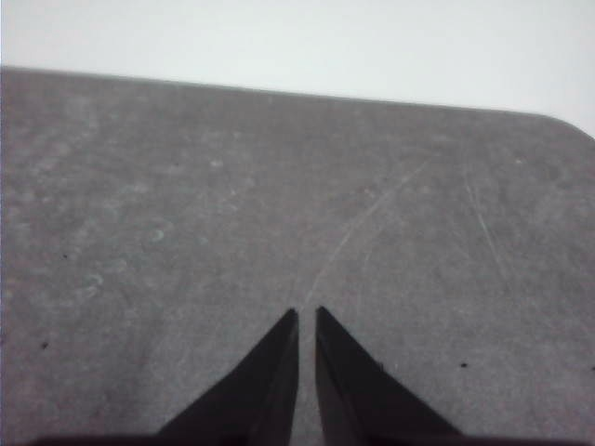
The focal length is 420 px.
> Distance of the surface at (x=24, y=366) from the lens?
23 centimeters
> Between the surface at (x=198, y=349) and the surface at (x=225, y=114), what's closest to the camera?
The surface at (x=198, y=349)
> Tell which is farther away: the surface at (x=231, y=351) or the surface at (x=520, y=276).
The surface at (x=520, y=276)
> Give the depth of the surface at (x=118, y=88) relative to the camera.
62 centimeters
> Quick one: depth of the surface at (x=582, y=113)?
70 centimeters
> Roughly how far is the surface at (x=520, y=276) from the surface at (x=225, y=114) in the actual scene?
42 centimeters
